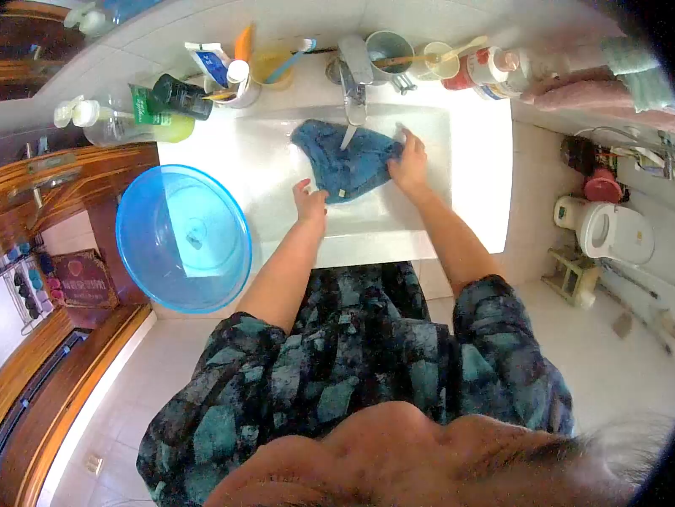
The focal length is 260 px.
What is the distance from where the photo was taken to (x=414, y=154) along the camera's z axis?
478 mm

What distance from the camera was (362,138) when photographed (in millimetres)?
570

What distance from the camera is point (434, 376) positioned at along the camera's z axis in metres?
0.209

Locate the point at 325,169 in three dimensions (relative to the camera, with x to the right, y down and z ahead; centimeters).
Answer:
(-2.8, -20.2, 60.7)

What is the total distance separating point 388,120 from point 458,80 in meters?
0.207

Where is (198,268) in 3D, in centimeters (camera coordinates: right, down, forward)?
(-32.8, 3.5, 55.3)

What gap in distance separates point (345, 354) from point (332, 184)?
446 mm

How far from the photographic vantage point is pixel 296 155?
575 millimetres

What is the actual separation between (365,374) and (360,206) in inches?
17.79

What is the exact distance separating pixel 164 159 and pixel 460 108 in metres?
0.650

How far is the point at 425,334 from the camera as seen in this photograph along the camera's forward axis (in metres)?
0.259

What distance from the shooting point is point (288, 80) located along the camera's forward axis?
37.5 centimetres

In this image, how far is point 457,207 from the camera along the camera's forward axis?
536mm

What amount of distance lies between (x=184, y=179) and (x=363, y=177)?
0.415 m

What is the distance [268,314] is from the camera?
1.199 feet

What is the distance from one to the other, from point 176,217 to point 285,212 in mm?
259

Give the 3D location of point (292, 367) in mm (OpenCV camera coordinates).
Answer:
(-43, 111, 235)

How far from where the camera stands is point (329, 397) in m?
0.208
